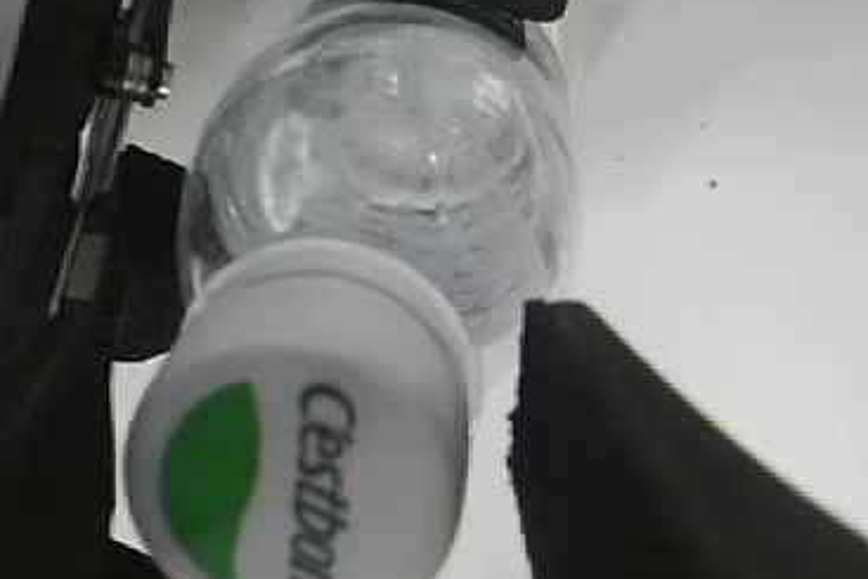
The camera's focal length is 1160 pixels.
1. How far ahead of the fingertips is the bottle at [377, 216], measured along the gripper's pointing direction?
38 mm in the pointing direction.
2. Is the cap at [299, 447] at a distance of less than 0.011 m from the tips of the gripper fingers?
No.
